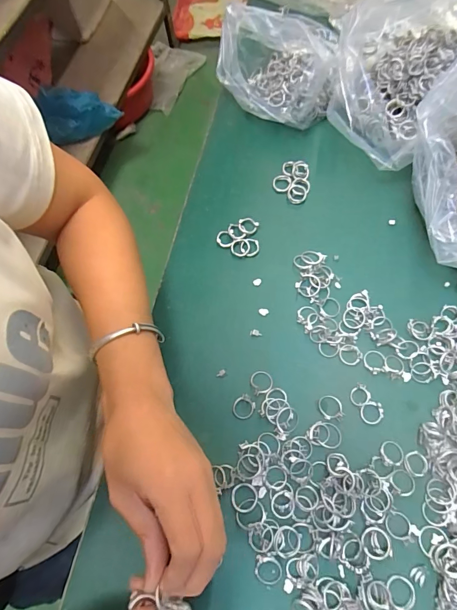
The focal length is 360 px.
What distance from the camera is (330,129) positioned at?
463 mm

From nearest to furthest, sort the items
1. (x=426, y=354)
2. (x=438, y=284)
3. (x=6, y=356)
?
1. (x=6, y=356)
2. (x=426, y=354)
3. (x=438, y=284)

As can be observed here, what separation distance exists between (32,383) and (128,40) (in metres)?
1.466

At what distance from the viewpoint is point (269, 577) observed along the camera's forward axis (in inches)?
11.20

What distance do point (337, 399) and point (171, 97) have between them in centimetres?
143.0

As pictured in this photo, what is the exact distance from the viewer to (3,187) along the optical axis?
0.254 meters

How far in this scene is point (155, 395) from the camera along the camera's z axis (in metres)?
0.264

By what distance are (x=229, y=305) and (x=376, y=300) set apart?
0.513ft

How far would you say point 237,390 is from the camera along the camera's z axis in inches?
13.43

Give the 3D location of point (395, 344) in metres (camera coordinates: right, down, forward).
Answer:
(0.165, 0.038, 0.347)

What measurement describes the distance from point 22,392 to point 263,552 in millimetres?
217

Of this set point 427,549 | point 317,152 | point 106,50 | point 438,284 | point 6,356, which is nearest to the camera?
point 6,356

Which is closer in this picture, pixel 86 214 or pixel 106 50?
pixel 86 214

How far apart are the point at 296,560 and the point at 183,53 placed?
172.5 cm

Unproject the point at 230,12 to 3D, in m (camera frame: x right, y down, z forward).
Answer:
(0.005, -0.346, 0.430)

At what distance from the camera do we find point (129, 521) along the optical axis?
22.3 cm

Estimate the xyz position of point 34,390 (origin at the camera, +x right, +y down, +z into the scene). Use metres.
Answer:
(-0.116, 0.052, 0.228)

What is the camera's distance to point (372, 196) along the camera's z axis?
42.1cm

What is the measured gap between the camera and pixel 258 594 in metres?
0.282

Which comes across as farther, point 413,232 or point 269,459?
point 413,232

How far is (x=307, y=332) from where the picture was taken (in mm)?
360

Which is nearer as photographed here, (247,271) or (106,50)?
(247,271)

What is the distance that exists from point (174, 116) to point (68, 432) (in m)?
1.394
